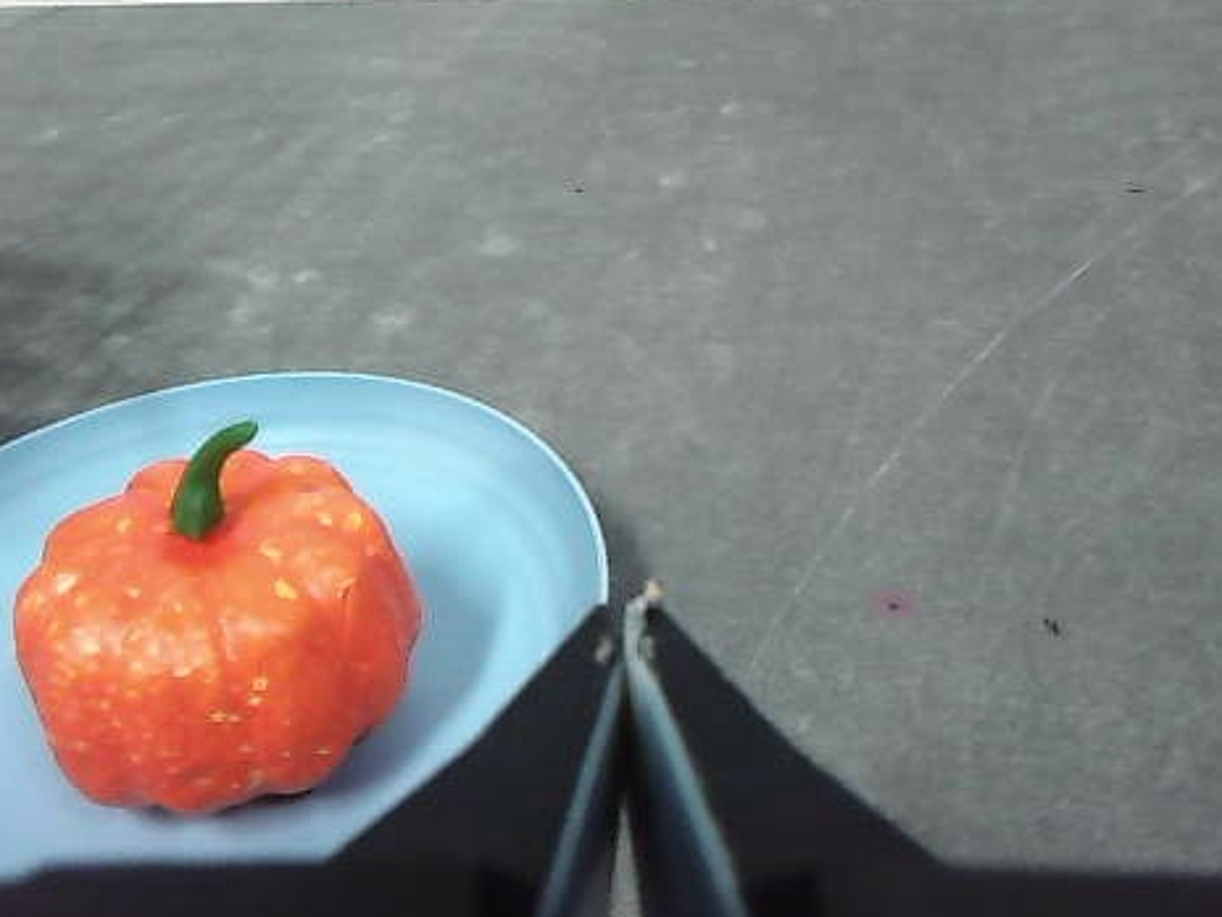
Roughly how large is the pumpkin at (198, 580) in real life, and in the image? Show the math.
Physical size: about 7.9 cm
Edges: (153, 464), (282, 795)
Size in the image = sqrt((282 - 153)^2 + (795 - 464)^2) = 355 px
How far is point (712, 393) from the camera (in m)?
0.37
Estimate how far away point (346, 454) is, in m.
0.34
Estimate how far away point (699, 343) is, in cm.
39.5
